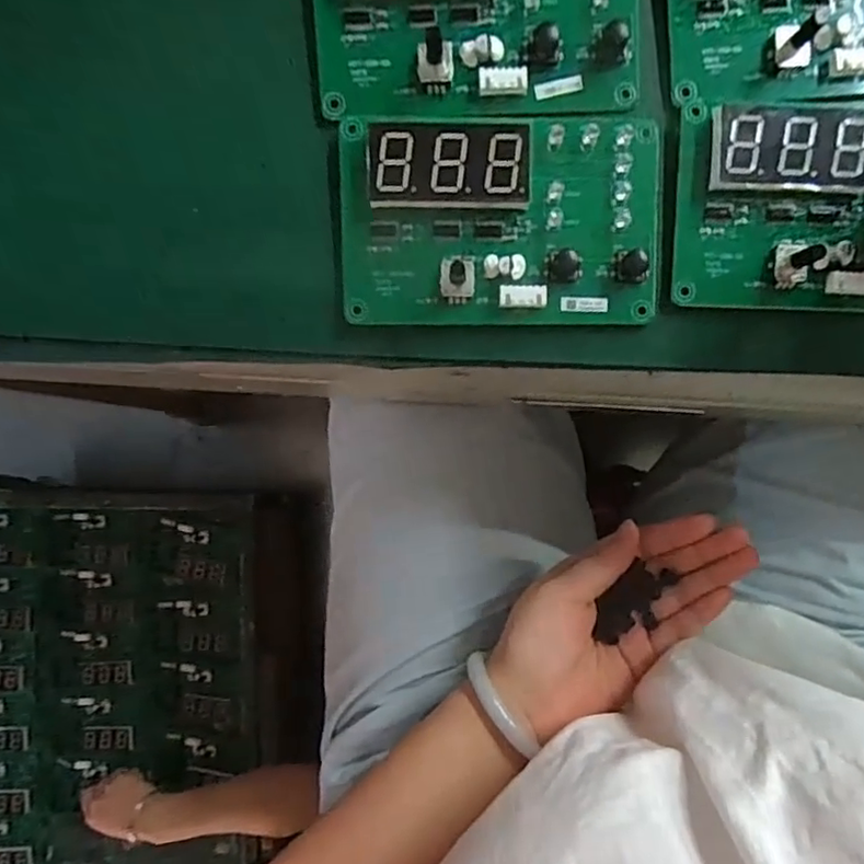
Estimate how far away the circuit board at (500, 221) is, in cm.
25.4
